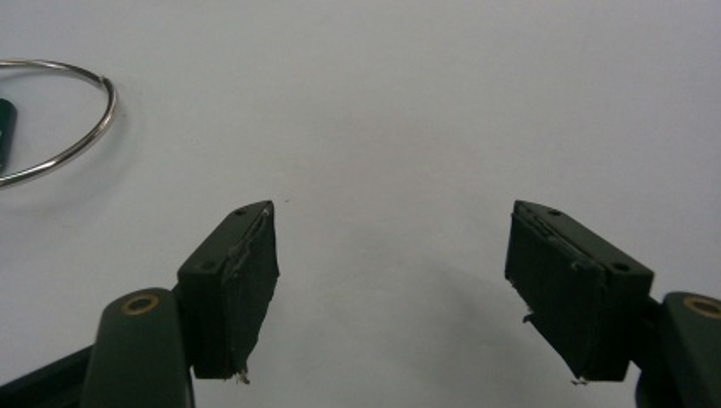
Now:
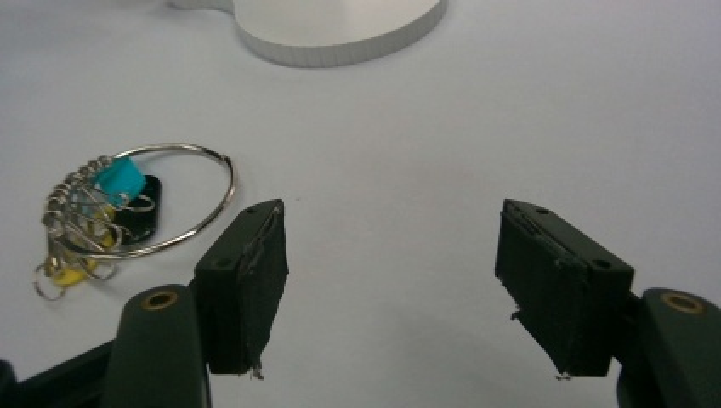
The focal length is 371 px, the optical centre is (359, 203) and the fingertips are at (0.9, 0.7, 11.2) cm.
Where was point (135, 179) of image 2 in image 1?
out of view
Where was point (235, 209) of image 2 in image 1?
[114, 141]
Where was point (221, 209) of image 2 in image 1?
[93, 139]
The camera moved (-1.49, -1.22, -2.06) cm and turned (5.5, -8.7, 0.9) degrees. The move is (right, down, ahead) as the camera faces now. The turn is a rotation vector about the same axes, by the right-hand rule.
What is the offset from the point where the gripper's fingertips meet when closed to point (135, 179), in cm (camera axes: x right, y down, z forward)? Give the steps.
In image 1: out of view, so can't triangulate
Depth ≈ 19.7 cm
Right of the camera = (x - centre x) × depth / focal length = (135 - 359) × 19.7 / 371 = -11.9 cm
Down from the camera = (y - centre y) × depth / focal length = (179 - 203) × 19.7 / 371 = -1.3 cm
Offset = (right, down, depth) - fingertips = (-11.9, -1.3, 19.7) - (0.9, 0.7, 11.2) = (-12.8, -2.0, 8.5) cm
Between the fingers? no
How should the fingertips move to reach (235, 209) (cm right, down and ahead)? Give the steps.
In image 1: (114, 141)
Lens distortion: small
Without the rotation = (114, 141) rotated by (-5.5, 8.7, -0.9) degrees = (189, 184)
Disparity in x = 189 - 235 = -46 px
Pixels from centre = 189 - 359 = -170 px
Depth = (focal length × move right - pixels from centre × move ahead) / disparity = (371 × (-1.49) - (-170) × (-2.06)) / (-46) = (-552.79 - 350.2) / (-46) = -902.99 / (-46) = 19.6 cm
Right of the camera = (x - centre x) × depth / focal length = (235 - 359) × 19.6 / 371 = -6.6 cm
Down from the camera = (y - centre y) × depth / focal length = (209 - 203) × 19.6 / 371 = 0.3 cm
Offset = (right, down, depth) - fingertips = (-6.6, 0.3, 19.6) - (0.9, 0.7, 11.2) = (-7.5, -0.4, 8.4) cm
Between the fingers? no
